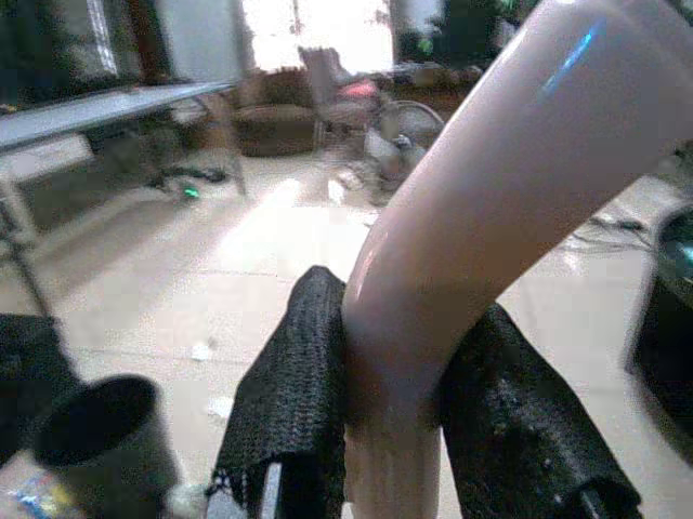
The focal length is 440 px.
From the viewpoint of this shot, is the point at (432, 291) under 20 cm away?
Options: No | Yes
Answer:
Yes
